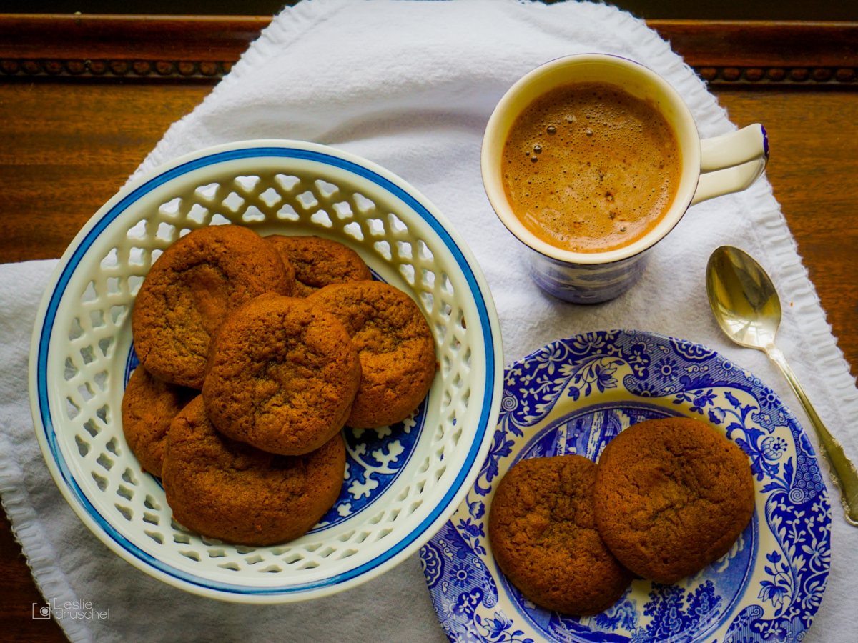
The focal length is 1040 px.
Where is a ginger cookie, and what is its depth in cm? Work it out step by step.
Pixel: (245, 484)
Endpoints: (164, 466), (334, 501)
Apparent span = sqrt((334 - 164)**2 + (501 - 466)**2) = 174 px
True span ~ 7.1 cm
Depth = focal length * true span / apparent span = 1040 * 7.1 / 174 = 42.4 cm
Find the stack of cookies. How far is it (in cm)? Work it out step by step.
Pixel: (266, 377)
Endpoints: (179, 521), (340, 246)
Apparent span = sqrt((340 - 179)**2 + (521 - 246)**2) = 319 px
True span ~ 13.3 cm
Depth = focal length * true span / apparent span = 1040 * 13.3 / 319 = 43.4 cm
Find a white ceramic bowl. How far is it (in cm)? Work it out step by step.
Pixel: (377, 459)
Endpoints: (30, 356), (500, 381)
Apparent span = sqrt((500 - 30)**2 + (381 - 356)**2) = 471 px
True span ~ 19.7 cm
Depth = focal length * true span / apparent span = 1040 * 19.7 / 471 = 43.5 cm
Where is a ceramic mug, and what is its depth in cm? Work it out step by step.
Pixel: (694, 177)
Endpoints: (503, 221), (761, 126)
Apparent span = sqrt((761 - 503)**2 + (221 - 126)**2) = 275 px
True span ~ 11.5 cm
Depth = focal length * true span / apparent span = 1040 * 11.5 / 275 = 43.5 cm
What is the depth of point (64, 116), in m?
0.511
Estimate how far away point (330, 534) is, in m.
0.446
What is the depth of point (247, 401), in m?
0.408
